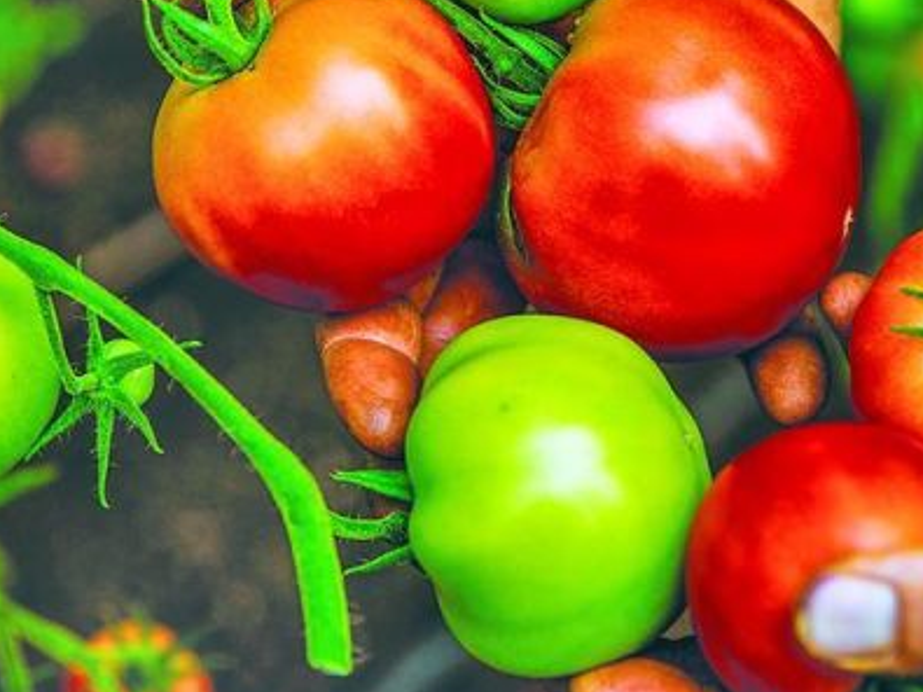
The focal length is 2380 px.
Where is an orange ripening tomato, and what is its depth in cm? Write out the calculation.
Location: (330, 148)
Edge pixels: (206, 263), (454, 33)
Size in the image = √((454 − 206)² + (263 − 33)²) = 338 px
True size ≈ 6.9 cm
Depth = focal length × true size ÷ size in the image = 2380 × 6.9 ÷ 338 = 48.6 cm
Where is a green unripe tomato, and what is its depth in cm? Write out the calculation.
Location: (552, 494)
Edge pixels: (538, 316), (566, 672)
Size in the image = √((566 − 538)² + (672 − 316)²) = 357 px
True size ≈ 7.1 cm
Depth = focal length × true size ÷ size in the image = 2380 × 7.1 ÷ 357 = 47.3 cm
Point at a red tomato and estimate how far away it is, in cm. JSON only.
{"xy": [685, 164], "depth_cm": 49.2}
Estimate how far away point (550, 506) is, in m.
0.465
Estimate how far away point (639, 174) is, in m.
0.492
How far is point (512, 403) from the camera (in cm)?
47.2
